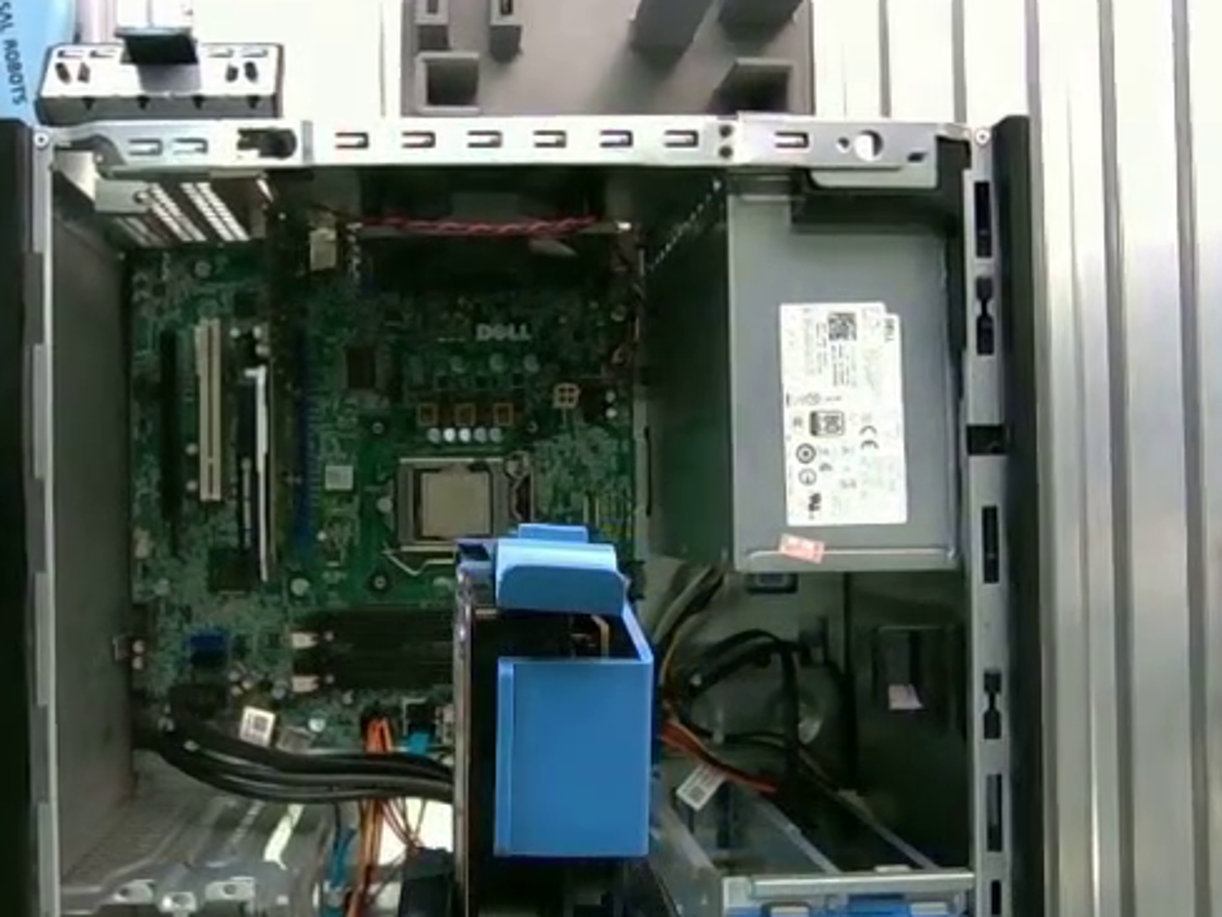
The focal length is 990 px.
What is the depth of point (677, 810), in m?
0.444
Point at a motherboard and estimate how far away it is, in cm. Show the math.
Location: (356, 402)
Endpoints: (132, 485), (633, 482)
Span in the image = √((633 − 132)² + (485 − 482)²) = 501 px
Physical span ≈ 24.2 cm
Distance from the camera = focal length × physical span / span in the image = 990 × 24.2 / 501 = 47.8 cm
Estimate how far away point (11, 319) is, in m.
0.322
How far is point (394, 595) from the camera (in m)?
0.479
